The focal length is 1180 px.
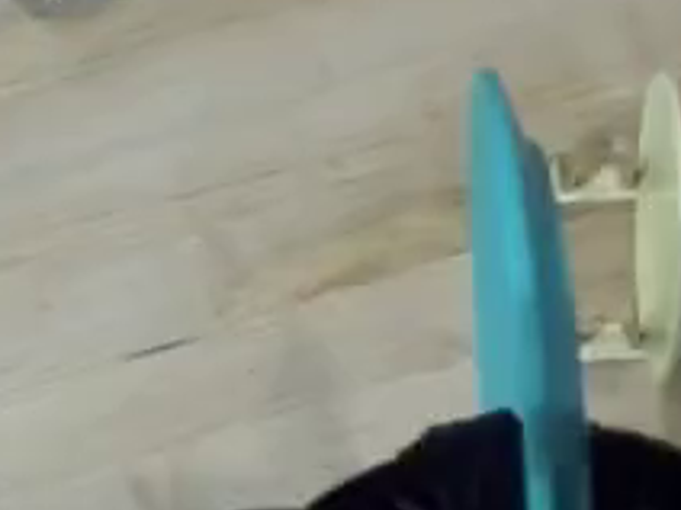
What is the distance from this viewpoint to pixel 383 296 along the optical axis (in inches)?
20.35

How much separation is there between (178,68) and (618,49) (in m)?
0.20

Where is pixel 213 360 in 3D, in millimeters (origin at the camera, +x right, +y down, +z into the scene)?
(-54, 47, 532)

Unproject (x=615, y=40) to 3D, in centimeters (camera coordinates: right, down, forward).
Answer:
(12.1, -9.5, 51.5)

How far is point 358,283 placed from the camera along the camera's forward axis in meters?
0.52

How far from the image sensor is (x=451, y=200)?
51.8 centimetres

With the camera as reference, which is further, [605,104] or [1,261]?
[1,261]

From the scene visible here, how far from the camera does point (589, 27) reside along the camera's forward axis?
520mm

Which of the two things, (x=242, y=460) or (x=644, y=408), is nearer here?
(x=644, y=408)

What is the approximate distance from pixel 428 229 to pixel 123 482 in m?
0.17

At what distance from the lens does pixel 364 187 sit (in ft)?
1.74

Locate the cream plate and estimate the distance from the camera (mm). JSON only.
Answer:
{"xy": [666, 216], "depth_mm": 401}

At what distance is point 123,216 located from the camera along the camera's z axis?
1.838ft

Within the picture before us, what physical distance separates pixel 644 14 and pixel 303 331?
0.672 ft

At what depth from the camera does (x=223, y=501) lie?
51.6cm

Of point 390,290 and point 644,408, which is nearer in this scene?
point 644,408

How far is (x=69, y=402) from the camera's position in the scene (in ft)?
1.79

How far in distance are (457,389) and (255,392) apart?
0.09m

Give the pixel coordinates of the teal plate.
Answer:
(525, 376)
